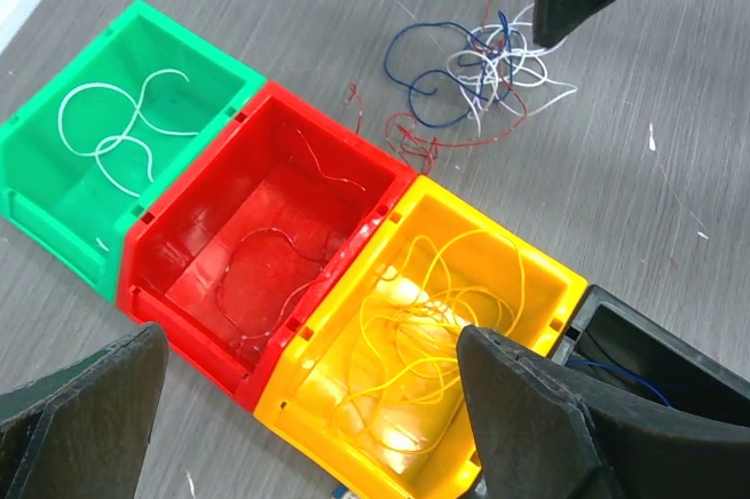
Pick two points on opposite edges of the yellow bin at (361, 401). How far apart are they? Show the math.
True size ≈ 18.3 cm
Edge pixels: (338, 479), (502, 226)
Size in pixels = sqrt((502 - 338)^2 + (479 - 226)^2) = 302 px
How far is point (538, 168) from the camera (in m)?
0.399
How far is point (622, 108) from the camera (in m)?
0.415
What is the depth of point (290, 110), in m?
0.328
